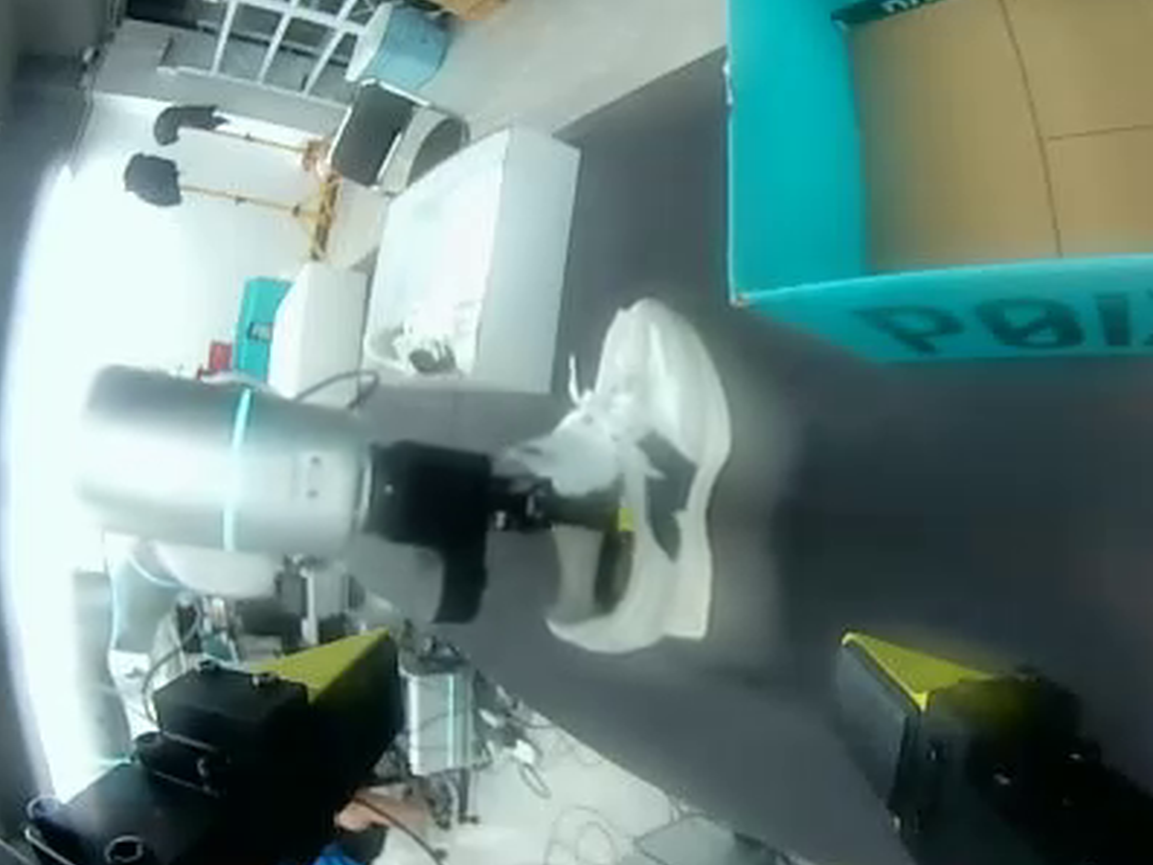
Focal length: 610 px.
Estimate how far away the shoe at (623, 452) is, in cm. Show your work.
Physical size ≈ 23.8 cm
Edge pixels: (602, 346), (661, 637)
Size in pixels = sqrt((661 - 602)^2 + (637 - 346)^2) = 297 px
Distance from the camera = focal length * physical size / size in pixels = 610 * 23.8 / 297 = 48.9 cm
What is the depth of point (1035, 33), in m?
0.290
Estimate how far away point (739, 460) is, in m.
0.472
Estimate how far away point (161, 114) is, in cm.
312.7
